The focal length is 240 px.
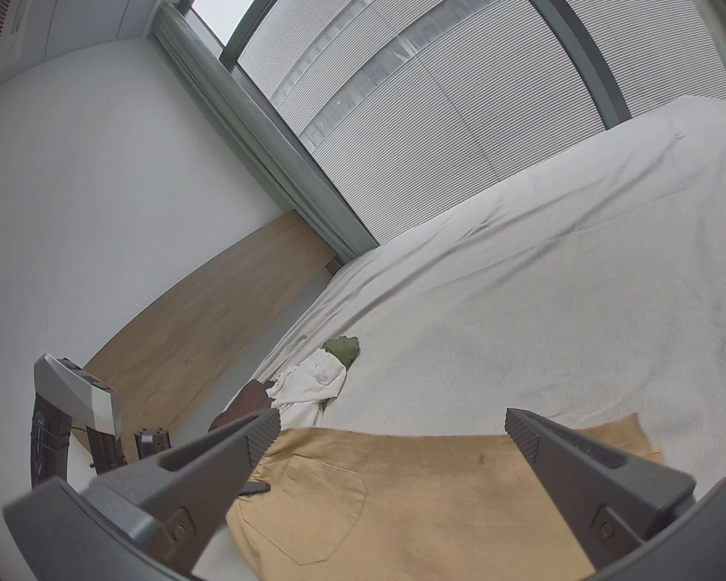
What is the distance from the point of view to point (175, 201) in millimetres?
1017

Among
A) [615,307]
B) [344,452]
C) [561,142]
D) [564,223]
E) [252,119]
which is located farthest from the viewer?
[252,119]

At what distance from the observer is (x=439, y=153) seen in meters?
1.024

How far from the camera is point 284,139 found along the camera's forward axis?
3.900ft

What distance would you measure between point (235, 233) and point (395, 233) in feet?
2.862

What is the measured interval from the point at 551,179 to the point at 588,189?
0.681ft

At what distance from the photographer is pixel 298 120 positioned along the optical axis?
48.62 inches

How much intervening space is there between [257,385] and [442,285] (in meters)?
0.544

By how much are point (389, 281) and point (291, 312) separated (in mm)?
666

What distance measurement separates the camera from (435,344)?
36.6 centimetres

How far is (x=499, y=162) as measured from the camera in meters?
0.918

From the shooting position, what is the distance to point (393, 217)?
4.309 feet

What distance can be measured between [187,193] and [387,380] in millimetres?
1338

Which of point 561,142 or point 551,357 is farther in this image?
point 561,142

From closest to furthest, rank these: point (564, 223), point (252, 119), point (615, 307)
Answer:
point (615, 307) → point (564, 223) → point (252, 119)

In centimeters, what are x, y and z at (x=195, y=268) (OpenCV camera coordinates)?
(-76.7, -9.9, 100.6)

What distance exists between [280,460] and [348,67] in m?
1.494

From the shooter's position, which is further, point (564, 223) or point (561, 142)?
point (561, 142)

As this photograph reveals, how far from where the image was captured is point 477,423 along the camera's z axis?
0.708ft

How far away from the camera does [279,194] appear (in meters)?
1.393

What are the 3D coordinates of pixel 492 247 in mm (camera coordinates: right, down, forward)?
(274, -93, 473)

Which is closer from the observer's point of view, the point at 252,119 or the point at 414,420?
the point at 414,420

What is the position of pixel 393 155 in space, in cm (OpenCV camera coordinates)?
(14.2, -67.8, 113.2)
